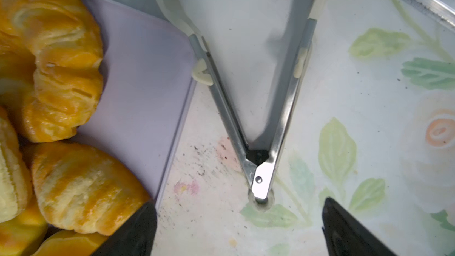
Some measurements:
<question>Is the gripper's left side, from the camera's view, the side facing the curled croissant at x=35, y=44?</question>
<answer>yes</answer>
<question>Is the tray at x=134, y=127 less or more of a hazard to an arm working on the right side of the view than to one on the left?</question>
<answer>less</answer>
